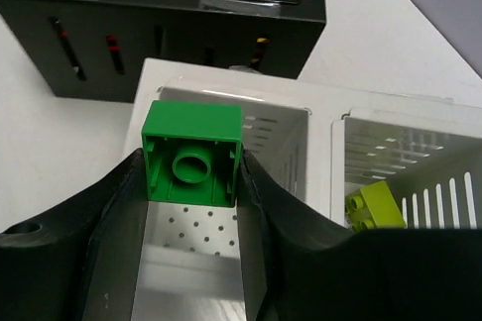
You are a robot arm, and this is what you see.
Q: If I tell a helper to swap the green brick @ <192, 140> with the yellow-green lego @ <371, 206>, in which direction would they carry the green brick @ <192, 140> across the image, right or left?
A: right
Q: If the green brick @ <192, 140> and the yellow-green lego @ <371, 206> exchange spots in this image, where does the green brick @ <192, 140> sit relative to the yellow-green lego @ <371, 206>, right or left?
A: right
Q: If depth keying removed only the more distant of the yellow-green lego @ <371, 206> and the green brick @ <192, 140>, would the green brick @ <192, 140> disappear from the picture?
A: no
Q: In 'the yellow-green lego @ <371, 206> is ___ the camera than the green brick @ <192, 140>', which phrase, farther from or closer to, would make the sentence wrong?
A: closer to
